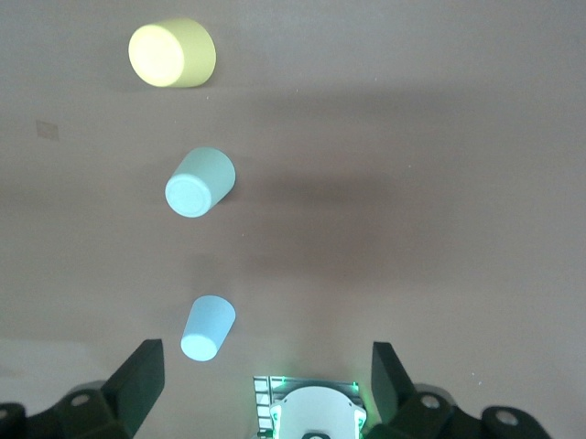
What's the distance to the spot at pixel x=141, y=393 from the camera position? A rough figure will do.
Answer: Approximately 0.13 m.
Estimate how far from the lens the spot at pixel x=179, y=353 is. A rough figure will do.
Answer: Approximately 0.66 m.
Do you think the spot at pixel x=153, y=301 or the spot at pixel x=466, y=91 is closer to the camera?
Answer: The spot at pixel x=466, y=91.
